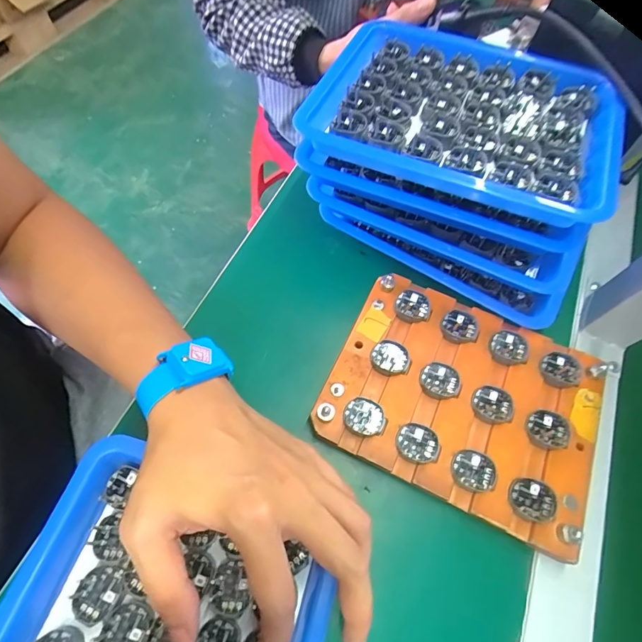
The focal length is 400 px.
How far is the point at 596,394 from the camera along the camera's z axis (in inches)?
11.68

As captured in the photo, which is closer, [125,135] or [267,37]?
[267,37]

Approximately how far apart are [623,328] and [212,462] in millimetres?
320

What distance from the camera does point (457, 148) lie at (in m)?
0.279

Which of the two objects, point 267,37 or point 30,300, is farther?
point 267,37

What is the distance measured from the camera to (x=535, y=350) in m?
0.308

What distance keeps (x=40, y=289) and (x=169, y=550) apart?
0.698ft

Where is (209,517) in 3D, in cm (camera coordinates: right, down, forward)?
(-5.5, 9.8, 19.9)

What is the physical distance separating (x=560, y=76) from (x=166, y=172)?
1455 millimetres

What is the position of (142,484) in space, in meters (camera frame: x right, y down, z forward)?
(-0.093, 0.085, 0.209)

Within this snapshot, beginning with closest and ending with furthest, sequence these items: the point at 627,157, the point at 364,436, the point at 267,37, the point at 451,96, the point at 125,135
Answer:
1. the point at 364,436
2. the point at 451,96
3. the point at 627,157
4. the point at 267,37
5. the point at 125,135

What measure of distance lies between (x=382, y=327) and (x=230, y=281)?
0.194 metres

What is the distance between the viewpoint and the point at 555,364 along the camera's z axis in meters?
0.301

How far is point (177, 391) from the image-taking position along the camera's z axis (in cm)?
24.2

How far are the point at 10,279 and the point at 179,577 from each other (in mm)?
254

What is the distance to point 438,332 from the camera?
315 millimetres

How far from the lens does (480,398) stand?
28.9 centimetres

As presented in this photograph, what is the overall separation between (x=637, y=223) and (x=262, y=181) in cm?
100.3

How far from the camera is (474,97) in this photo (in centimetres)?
31.6

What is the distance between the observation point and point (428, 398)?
29.0 cm

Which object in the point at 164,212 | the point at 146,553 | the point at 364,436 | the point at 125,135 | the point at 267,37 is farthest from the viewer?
the point at 125,135

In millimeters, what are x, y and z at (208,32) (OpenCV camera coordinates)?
(-156, -401, 546)

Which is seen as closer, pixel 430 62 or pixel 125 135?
pixel 430 62
